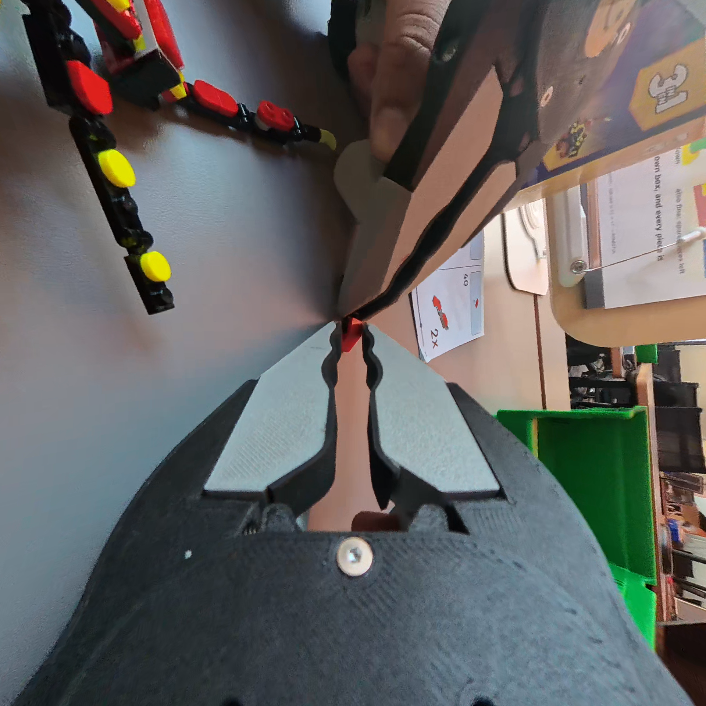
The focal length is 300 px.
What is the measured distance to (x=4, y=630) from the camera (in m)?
0.073

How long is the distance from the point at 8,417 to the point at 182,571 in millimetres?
69

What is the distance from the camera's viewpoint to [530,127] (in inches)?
4.78

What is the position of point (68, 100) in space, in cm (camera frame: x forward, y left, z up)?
(6.8, 6.5, 5.7)

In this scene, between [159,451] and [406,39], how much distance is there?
161 millimetres

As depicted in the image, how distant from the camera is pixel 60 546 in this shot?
0.266 ft

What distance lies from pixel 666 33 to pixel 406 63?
18.1 centimetres

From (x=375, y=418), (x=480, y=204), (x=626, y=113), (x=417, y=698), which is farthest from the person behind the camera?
(x=626, y=113)

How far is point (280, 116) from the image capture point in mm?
123

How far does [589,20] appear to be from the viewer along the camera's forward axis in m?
0.096

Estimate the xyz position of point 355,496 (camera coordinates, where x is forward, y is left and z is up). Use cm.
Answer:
(15.9, -0.1, -7.7)

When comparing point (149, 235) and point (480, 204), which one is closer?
point (149, 235)

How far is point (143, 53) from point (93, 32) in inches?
1.13

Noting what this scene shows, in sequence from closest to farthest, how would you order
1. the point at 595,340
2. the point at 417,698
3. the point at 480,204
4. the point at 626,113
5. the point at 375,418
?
1. the point at 417,698
2. the point at 375,418
3. the point at 480,204
4. the point at 626,113
5. the point at 595,340

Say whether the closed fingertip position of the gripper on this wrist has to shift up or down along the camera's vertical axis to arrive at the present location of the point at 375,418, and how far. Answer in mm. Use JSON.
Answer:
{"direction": "down", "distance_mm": 32}

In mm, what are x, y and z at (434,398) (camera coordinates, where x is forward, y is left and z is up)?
(89, -24, -14)

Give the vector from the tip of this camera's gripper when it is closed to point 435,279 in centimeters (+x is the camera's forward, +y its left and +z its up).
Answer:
(6.7, -6.2, 4.0)

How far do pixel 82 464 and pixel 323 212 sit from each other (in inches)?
5.46

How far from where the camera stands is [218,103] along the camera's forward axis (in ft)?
0.352

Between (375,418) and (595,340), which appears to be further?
(595,340)

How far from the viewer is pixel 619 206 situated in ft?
0.825

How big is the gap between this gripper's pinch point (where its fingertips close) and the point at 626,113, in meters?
0.214

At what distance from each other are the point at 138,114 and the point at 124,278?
56 mm

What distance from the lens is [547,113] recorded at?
0.379 feet

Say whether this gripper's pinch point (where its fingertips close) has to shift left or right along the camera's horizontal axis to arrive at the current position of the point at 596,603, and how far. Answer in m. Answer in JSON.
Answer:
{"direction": "right", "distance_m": 0.040}

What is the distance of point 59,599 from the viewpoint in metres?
0.080

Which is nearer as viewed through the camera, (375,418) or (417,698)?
(417,698)
